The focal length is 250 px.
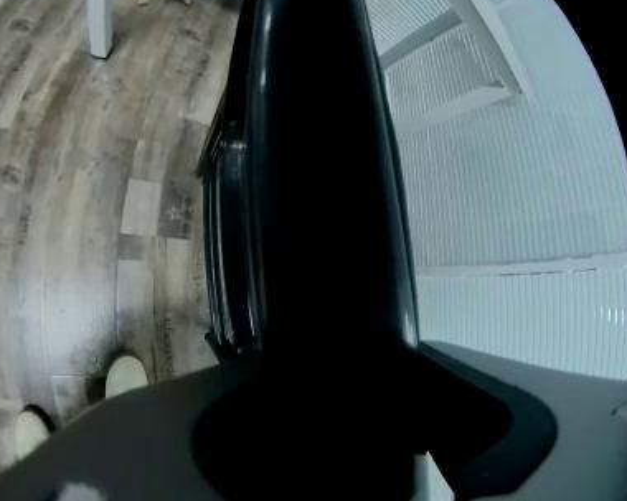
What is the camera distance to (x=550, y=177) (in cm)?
54.4

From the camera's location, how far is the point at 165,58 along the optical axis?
2.081 ft

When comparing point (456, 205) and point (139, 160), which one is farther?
point (456, 205)

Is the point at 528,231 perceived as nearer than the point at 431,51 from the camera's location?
Yes

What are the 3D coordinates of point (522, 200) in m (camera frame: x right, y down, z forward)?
(0.681, -0.154, 0.629)

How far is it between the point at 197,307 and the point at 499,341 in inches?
37.67

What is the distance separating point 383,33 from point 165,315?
1.493m

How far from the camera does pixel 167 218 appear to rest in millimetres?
661

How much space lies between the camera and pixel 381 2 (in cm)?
77.9

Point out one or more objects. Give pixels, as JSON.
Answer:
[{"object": "dark chair", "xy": [320, 167]}]

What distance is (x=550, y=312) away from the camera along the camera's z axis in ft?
1.807

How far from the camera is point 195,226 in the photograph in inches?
27.57

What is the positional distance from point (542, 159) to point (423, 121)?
0.480m

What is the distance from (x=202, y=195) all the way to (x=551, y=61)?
4.165 ft

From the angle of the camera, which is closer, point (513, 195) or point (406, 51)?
point (513, 195)

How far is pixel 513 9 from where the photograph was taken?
1.743 ft

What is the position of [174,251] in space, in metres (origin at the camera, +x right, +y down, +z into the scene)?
(-0.383, 0.008, 0.667)

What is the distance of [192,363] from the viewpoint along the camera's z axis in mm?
670
